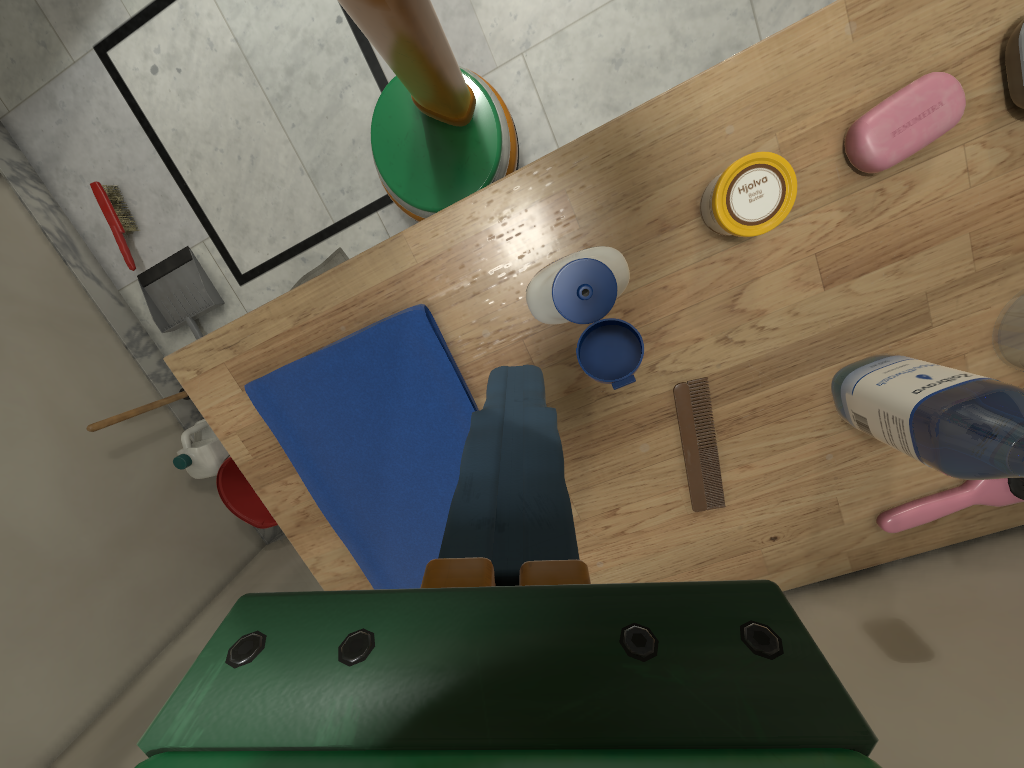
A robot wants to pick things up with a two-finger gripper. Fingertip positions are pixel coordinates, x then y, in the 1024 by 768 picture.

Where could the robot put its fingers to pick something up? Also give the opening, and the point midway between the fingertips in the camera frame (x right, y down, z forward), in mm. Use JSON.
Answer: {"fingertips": [[732, 150], [745, 246]], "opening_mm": 90, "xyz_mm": [220, -178, 389]}

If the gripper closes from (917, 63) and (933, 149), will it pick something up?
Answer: Yes

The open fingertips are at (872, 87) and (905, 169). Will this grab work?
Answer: Yes

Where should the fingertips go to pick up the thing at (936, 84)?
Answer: [[876, 89], [908, 164]]

